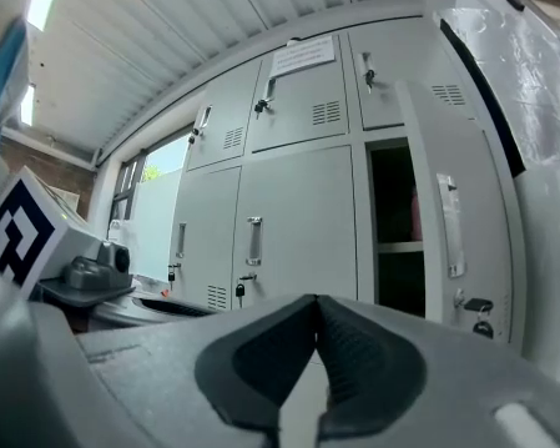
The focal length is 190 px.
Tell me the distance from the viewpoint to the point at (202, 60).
roughly 60.0 inches
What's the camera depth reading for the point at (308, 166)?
roughly 15.7 inches
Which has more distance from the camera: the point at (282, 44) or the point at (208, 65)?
the point at (208, 65)
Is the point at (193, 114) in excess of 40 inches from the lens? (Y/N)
Y
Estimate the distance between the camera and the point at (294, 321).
roughly 3.7 inches
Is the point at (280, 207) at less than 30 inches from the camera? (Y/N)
Y
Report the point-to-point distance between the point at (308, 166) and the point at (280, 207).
roughly 4.4 inches
